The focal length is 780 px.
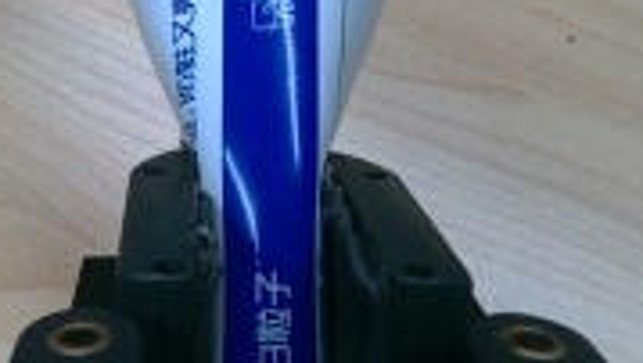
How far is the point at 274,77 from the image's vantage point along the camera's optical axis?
9.3cm

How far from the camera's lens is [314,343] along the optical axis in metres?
0.09

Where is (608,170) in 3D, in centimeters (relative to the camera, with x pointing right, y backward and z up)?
(7.3, -21.8, 0.3)

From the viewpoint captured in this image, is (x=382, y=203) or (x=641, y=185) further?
(x=641, y=185)

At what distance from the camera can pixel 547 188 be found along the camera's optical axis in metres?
0.21

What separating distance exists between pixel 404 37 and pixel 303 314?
0.15 metres

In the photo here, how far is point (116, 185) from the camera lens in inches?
8.19

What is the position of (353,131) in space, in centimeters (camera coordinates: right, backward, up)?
(0.8, -21.8, 1.4)

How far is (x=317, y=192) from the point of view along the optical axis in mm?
95

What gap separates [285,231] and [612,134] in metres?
0.15

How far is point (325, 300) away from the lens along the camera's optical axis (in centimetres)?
9.5

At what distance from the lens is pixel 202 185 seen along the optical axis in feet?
0.31

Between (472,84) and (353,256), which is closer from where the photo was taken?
(353,256)

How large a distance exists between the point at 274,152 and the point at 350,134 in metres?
0.13

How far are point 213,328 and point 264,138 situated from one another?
23 millimetres

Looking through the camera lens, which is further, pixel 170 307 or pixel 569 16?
pixel 569 16

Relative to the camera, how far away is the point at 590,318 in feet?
0.66

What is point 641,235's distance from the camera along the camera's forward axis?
211 mm

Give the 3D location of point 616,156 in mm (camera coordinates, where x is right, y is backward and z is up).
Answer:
(75, -219, 6)

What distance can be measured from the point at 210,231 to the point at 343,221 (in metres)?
0.02

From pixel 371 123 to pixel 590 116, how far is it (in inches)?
2.28
